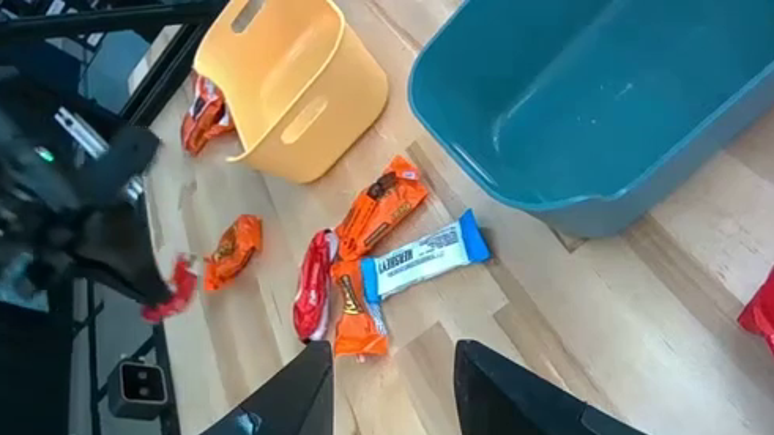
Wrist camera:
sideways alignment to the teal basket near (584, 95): right by 12.0cm
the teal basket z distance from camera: 29.7cm
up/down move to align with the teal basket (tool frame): up by 5.2cm
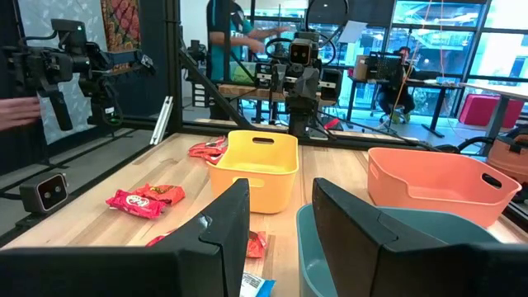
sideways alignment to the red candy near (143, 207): left by 18.7cm
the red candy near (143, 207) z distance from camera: 39.5cm
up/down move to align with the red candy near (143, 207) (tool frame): down by 16.8cm
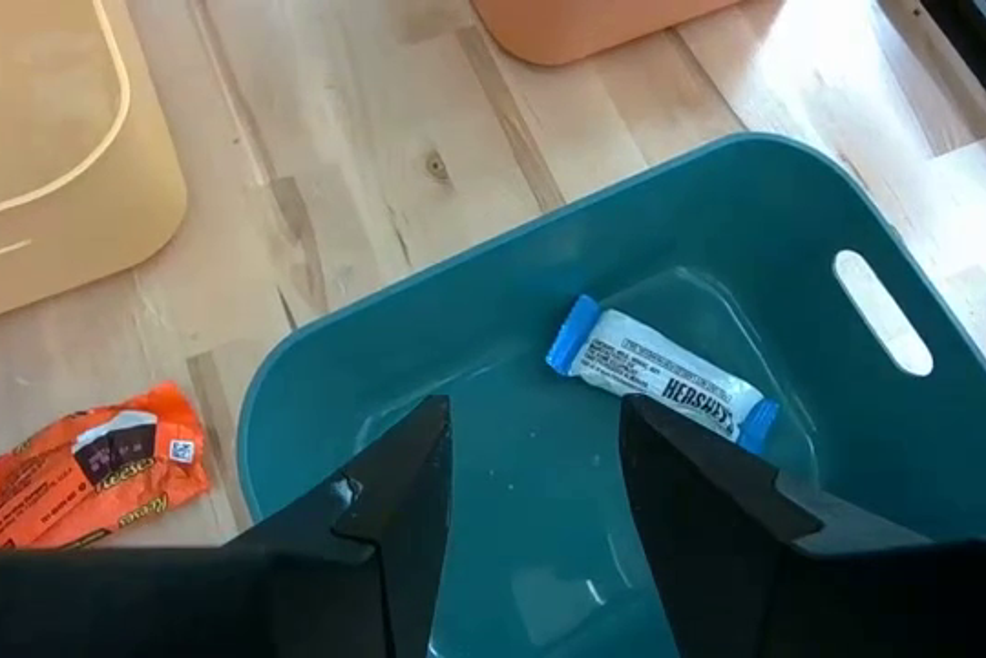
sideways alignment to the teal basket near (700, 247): right by 7.3cm
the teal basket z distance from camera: 24.2cm
